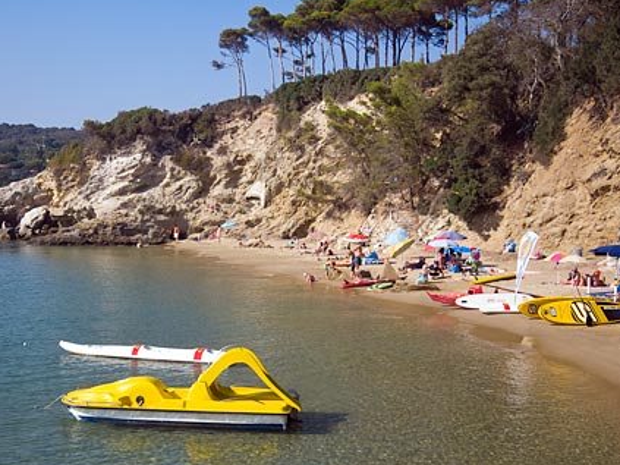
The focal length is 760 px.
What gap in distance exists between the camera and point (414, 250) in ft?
153

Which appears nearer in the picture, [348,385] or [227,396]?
[227,396]

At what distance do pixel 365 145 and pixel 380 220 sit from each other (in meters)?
5.82

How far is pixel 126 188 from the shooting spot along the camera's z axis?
230ft

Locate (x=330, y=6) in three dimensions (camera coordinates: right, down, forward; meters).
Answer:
(1.92, -21.51, 74.79)

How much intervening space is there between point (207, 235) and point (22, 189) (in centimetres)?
2365

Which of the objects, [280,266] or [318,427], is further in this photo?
[280,266]

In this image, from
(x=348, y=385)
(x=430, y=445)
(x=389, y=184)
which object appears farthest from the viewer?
(x=389, y=184)

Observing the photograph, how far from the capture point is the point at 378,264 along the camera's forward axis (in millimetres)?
41047

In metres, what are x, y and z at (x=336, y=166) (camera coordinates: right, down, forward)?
(2.03, -5.08, 60.03)

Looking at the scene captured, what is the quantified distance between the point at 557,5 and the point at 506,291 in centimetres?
2251

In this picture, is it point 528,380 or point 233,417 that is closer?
point 233,417

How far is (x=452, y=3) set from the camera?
6343 centimetres

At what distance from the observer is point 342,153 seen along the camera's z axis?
195 ft

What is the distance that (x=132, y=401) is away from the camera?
1453cm

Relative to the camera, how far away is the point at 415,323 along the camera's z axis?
25.8 meters

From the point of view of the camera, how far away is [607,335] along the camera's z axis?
72.3 feet

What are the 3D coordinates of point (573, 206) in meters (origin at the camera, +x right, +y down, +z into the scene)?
(13.52, -1.31, 39.68)

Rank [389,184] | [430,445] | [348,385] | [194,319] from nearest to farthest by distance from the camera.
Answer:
[430,445]
[348,385]
[194,319]
[389,184]

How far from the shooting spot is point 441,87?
51.7 metres

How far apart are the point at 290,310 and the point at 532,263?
13.8 m

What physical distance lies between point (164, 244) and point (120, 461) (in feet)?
174

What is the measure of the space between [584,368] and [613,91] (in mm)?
26023
